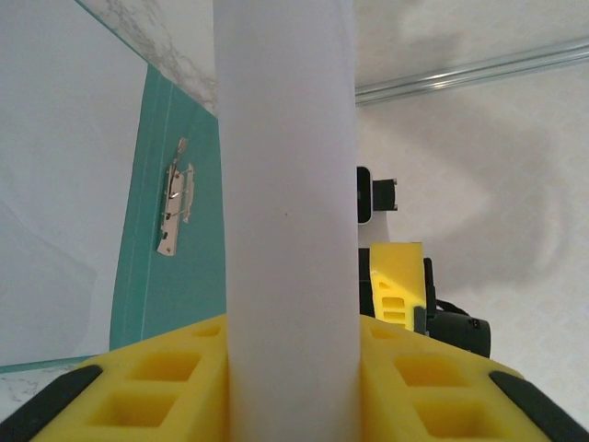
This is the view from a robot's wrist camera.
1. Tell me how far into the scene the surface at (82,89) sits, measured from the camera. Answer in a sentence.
The surface at (82,89) is at a depth of 31.8 centimeters.
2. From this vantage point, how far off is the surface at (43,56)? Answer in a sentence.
The z-distance from the camera to the surface at (43,56) is 28.8 centimeters.
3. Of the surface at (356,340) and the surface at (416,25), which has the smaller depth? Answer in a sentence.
Looking at the surface at (356,340) and the surface at (416,25), what sits nearer the lens is the surface at (356,340).
